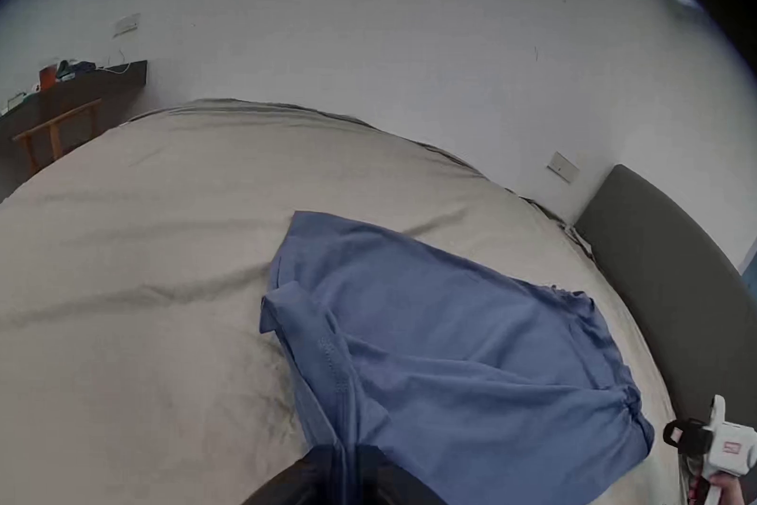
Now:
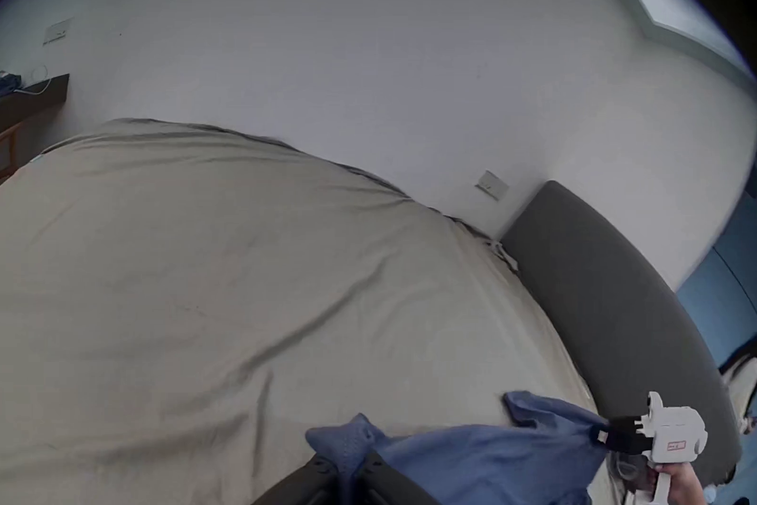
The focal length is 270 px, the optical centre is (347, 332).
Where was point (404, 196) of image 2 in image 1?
[478, 174]
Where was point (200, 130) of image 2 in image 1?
[282, 108]
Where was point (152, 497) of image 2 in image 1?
[221, 342]
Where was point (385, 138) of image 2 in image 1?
[457, 117]
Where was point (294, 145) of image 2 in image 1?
[371, 123]
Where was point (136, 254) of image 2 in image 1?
[236, 173]
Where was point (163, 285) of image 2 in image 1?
[263, 193]
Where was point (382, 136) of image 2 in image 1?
[455, 115]
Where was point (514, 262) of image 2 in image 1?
[588, 246]
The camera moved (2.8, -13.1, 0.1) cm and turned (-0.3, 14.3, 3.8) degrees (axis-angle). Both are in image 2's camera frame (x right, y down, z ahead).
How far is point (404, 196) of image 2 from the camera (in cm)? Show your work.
Match in image 1: (478, 174)
Lens distortion: too large to triangulate
Depth by eye ≈ 105.0 cm
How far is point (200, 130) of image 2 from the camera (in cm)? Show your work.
Match in image 1: (282, 108)
Lens distortion: too large to triangulate
Depth by eye ≈ 69.9 cm
